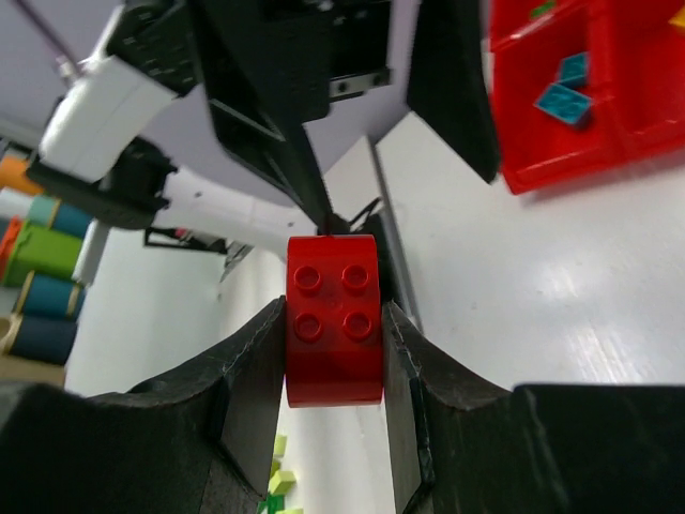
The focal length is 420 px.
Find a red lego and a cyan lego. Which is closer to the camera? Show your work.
Red lego: pixel (334, 345), depth ~ 13.6 cm
Cyan lego: pixel (562, 102), depth ~ 48.1 cm
Depths: 13.6 < 48.1
Closer: red lego
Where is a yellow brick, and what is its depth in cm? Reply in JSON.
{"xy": [282, 482], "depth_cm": 69.0}
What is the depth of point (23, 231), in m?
2.269
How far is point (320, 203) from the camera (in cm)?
15.6
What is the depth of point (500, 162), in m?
0.181
